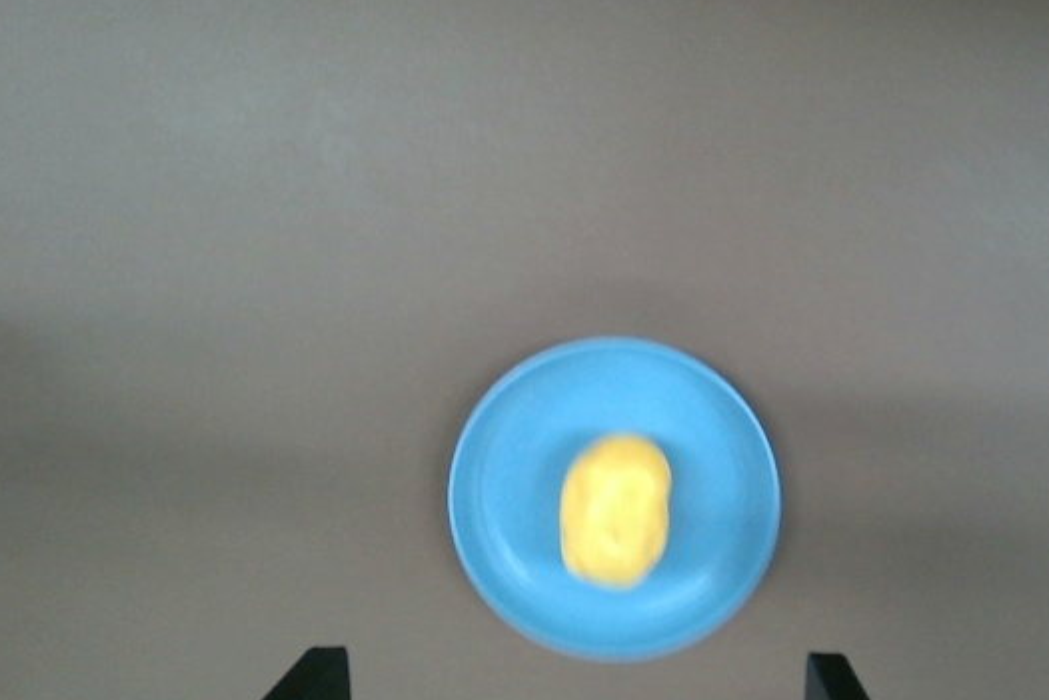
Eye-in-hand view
width of the yellow potato in scene: 0.062 meters
3D dist the blue plate @ [512, 505] to the yellow potato @ [616, 509]: 0.080 meters
physical length of the yellow potato: 0.088 meters
camera-to-blue plate distance: 0.479 meters
